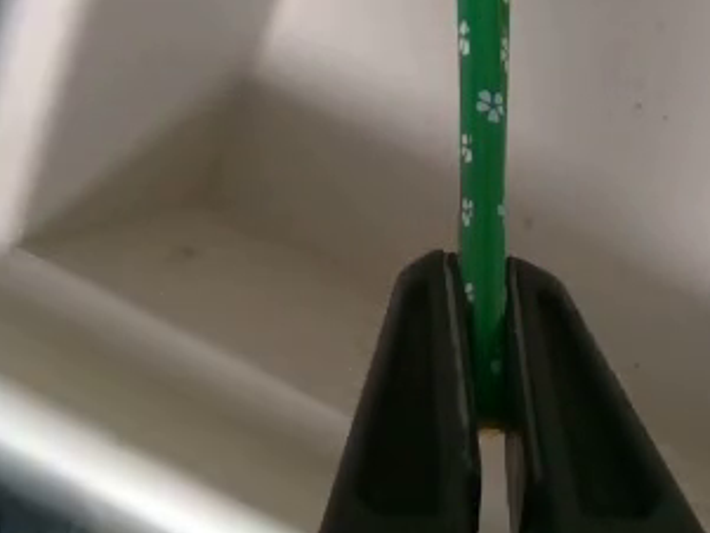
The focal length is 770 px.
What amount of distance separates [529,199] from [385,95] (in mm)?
77

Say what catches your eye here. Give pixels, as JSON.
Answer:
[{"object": "green-ended chopstick", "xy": [482, 93]}]

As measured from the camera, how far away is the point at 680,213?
1.054 feet

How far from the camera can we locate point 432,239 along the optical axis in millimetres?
344

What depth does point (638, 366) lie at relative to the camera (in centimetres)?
33.8

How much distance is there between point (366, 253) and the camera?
0.35 meters

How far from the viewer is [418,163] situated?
34.2 centimetres

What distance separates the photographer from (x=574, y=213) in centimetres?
33.1

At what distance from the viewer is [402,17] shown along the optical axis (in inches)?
13.07

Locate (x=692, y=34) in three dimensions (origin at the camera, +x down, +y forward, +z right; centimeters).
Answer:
(-9.4, 30.4, 13.6)

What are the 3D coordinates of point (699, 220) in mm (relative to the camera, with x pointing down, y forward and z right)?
(-20, 320, 148)

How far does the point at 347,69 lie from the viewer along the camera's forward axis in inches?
13.53

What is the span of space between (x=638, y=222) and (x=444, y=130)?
93 mm
